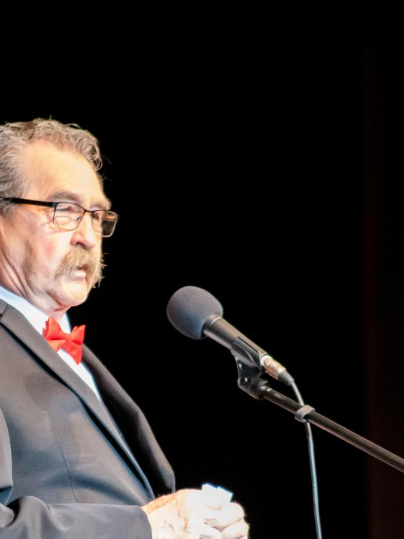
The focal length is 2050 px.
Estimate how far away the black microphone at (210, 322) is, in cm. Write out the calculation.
Edge pixels: (166, 314), (289, 376)
True span across the line of sight ≈ 22.0 cm
Span in pixels = √((289 − 166)² + (376 − 314)²) = 138 px
Distance = focal length × true span ÷ span in pixels = 2050 × 22.0 ÷ 138 = 326.8 cm
